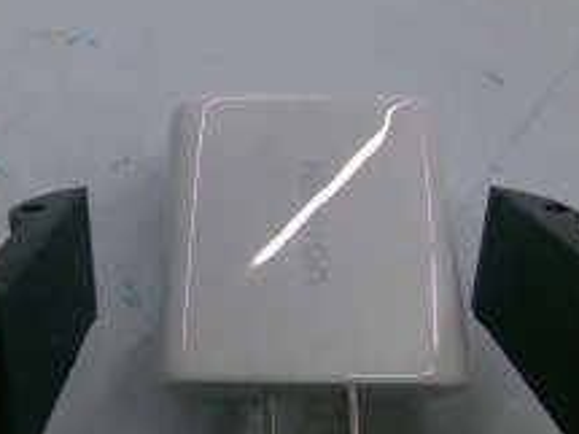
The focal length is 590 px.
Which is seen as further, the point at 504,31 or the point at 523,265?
the point at 504,31

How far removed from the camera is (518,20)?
144mm

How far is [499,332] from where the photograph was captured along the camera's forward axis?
0.093 m

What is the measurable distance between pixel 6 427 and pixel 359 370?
4.6cm

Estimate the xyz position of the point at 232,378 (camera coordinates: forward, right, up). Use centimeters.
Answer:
(8.1, -0.8, -2.3)

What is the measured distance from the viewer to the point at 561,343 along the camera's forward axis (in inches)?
3.12

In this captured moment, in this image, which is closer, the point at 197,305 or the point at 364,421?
the point at 197,305

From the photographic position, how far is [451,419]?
0.355 feet

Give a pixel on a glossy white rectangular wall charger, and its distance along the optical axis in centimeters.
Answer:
(311, 246), 8.9 centimeters

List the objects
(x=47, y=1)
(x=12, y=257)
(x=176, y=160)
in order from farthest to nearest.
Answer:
(x=47, y=1) → (x=176, y=160) → (x=12, y=257)

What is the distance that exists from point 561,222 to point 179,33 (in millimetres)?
93

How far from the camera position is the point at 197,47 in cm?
13.5

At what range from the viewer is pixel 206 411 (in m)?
0.105

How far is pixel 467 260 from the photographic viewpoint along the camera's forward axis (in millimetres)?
116

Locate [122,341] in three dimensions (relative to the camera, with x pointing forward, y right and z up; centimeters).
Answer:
(10.8, -3.2, -2.4)

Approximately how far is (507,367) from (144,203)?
77 millimetres

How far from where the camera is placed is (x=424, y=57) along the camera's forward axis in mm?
138

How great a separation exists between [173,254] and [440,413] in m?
0.057
